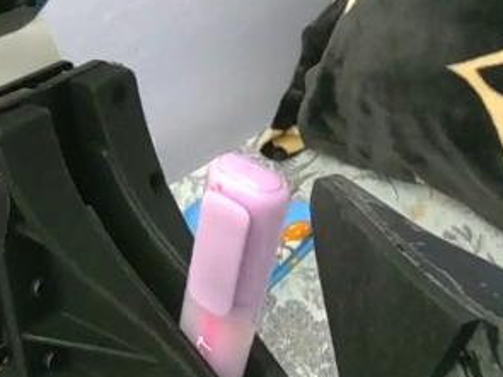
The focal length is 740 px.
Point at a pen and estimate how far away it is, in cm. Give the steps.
Position in the image: (234, 260)
Endpoints: (191, 261), (269, 282)
Apparent span = √((269 − 191)² + (282 − 261)²) = 81 px
True span ≈ 2.2 cm
Distance = focal length × true span ÷ apparent span = 740 × 2.2 ÷ 81 = 20.1 cm
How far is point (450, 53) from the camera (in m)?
0.625
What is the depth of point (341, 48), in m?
0.747
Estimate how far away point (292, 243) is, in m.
0.727
